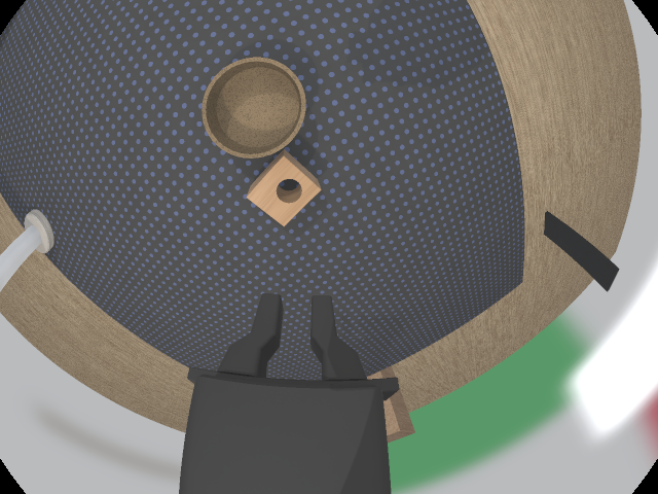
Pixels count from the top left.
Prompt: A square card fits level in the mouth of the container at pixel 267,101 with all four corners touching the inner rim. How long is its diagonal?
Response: roughly 98 millimetres

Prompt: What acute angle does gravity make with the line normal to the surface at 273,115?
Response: roughly 0 deg

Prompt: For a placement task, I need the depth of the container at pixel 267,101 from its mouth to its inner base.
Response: roughly 39 millimetres

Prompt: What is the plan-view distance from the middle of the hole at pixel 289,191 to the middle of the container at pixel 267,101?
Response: roughly 100 millimetres

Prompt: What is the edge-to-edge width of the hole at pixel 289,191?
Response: roughly 29 millimetres

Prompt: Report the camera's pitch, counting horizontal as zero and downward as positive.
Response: roughly 55 deg

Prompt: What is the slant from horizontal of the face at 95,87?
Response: roughly 0 deg

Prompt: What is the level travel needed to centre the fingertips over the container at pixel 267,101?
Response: roughly 97 millimetres

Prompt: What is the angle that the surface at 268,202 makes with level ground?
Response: roughly 0 deg

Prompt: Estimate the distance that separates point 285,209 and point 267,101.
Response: roughly 129 millimetres

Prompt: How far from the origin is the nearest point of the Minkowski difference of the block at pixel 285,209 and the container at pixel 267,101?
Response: roughly 8 millimetres

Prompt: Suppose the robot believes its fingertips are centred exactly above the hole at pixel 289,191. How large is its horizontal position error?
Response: roughly 3 millimetres

